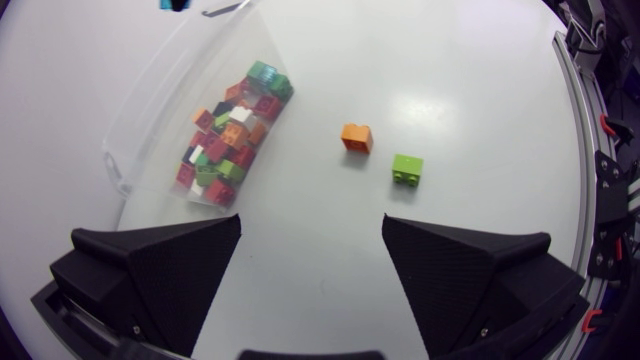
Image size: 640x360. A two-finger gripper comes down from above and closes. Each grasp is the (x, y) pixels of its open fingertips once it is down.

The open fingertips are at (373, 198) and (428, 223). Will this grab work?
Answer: No

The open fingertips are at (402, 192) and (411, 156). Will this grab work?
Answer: Yes

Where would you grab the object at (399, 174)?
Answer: [[397, 146], [417, 202]]

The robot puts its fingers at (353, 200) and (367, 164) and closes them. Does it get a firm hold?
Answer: No

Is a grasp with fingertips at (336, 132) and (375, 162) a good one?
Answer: Yes

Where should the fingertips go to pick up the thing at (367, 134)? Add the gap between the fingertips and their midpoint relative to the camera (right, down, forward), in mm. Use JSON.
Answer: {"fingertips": [[337, 137], [381, 146]], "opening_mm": 59, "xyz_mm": [60, -26, 276]}

